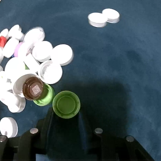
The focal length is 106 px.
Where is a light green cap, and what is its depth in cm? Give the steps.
Pixel: (66, 104)
Endpoints: (56, 94), (76, 114)
Size in the image = sqrt((76 - 56)^2 + (114 - 94)^2) = 28 px
Actual size ≈ 3.0 cm
Depth = focal length * actual size / size in the image = 106 * 3.0 / 28 = 11.4 cm
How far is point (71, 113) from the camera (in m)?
0.110
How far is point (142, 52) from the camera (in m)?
0.119
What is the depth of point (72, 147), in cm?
11.3
